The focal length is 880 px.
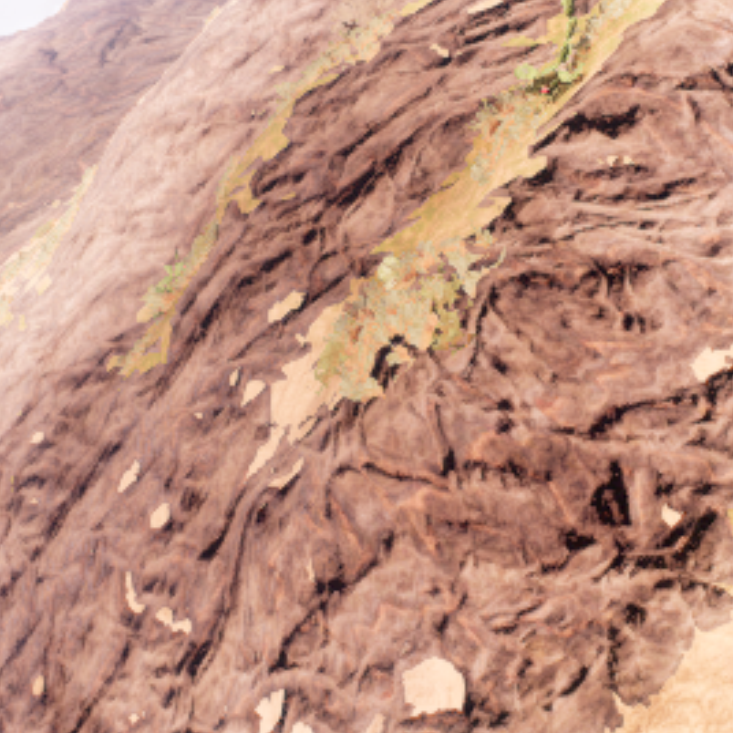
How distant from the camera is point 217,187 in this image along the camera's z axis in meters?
12.2

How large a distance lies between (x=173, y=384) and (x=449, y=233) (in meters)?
4.71

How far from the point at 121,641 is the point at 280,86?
24.8 feet

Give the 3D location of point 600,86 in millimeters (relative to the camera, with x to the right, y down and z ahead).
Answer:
(1824, -2203, 6577)

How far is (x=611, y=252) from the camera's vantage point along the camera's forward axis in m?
6.09

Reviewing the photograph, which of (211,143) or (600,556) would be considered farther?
(211,143)

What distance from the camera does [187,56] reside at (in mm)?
15542

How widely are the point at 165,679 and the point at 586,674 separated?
4.63 metres

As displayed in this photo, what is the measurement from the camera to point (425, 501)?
622 cm

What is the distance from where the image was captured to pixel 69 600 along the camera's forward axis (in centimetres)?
1096

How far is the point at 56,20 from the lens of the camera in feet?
124

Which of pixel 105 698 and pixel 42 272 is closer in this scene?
pixel 105 698

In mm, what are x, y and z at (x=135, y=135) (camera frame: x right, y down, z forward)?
(-4250, -4280, 15479)

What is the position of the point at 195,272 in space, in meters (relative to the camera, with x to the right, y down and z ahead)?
(-2.30, -1.33, 11.68)

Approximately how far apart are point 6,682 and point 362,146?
26.7 ft

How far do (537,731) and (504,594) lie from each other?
81 centimetres

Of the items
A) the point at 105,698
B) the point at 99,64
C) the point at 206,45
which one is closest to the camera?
the point at 105,698

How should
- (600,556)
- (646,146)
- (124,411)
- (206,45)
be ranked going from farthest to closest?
1. (206,45)
2. (124,411)
3. (646,146)
4. (600,556)

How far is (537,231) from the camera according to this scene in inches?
257

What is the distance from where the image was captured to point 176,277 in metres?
12.5

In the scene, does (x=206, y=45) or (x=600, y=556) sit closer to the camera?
(x=600, y=556)

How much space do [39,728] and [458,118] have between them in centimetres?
826

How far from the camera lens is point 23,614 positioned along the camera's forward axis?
1201cm
